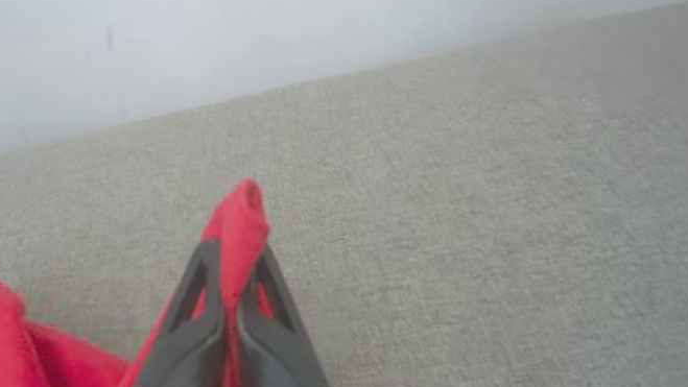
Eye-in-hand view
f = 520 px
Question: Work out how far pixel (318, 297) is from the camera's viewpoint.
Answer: 19.9 centimeters

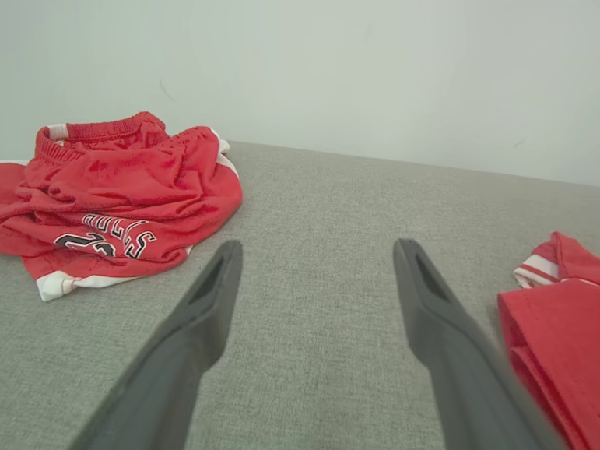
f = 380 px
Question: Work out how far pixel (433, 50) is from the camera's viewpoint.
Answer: 54.3 centimeters

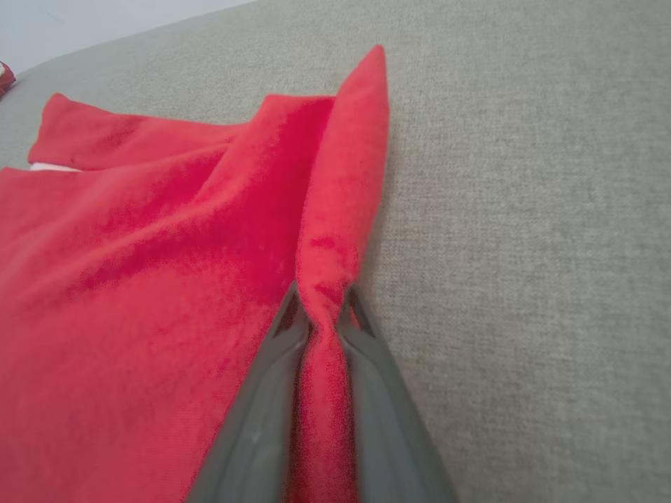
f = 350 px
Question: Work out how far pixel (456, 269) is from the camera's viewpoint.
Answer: 10.3 centimeters

